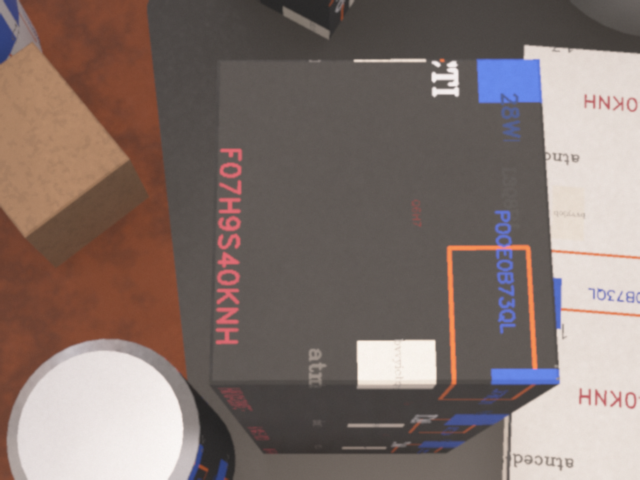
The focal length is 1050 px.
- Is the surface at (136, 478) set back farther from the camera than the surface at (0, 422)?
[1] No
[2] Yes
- 1
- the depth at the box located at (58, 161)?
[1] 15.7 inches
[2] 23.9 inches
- 1
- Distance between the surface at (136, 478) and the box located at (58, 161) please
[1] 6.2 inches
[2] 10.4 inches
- 1
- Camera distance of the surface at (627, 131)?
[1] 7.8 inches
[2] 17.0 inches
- 2
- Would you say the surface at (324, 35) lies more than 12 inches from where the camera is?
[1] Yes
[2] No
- 1
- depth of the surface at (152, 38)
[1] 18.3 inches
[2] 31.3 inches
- 1
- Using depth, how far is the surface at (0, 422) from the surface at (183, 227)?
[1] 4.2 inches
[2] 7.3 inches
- 1
